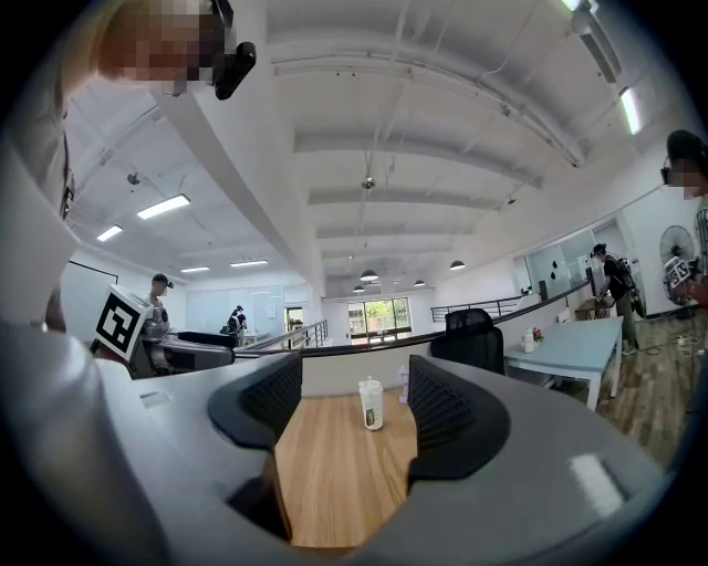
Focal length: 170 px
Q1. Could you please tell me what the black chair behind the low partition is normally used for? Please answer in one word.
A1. Sitting

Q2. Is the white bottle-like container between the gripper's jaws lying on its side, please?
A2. No, it's upright.

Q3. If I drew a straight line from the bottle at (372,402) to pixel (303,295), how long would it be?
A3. Approximately 538cm.

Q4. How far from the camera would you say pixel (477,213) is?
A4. The camera is 444cm from pixel (477,213).

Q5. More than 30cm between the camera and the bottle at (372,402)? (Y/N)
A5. Y

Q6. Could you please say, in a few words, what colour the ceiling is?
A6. It is white.

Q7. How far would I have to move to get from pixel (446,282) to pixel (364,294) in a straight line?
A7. I get 348cm.

